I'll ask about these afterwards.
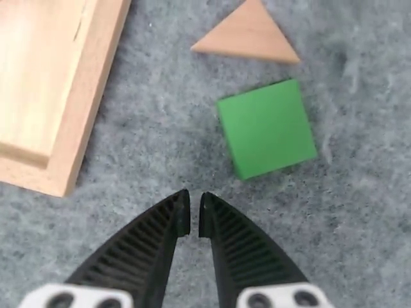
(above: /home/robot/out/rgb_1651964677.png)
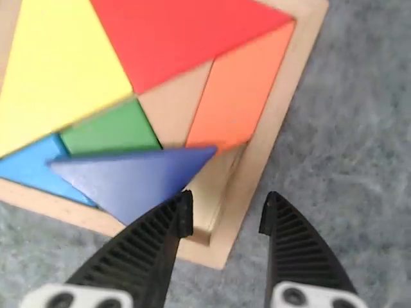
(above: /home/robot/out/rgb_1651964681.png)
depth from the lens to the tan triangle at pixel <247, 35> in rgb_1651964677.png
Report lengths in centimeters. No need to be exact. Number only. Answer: 12
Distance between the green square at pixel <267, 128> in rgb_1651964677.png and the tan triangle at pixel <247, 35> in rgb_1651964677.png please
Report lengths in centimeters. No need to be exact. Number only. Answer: 4
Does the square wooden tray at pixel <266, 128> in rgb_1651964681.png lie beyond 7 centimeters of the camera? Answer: Yes.
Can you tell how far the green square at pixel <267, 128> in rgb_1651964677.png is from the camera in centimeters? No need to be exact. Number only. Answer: 12
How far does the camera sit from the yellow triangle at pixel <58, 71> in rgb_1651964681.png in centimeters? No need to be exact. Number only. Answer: 12
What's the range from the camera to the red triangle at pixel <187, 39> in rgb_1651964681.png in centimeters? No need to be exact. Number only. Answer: 11
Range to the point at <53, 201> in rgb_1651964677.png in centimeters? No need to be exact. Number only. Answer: 13
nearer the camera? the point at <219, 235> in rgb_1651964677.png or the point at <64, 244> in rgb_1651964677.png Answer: point at <219, 235> in rgb_1651964677.png
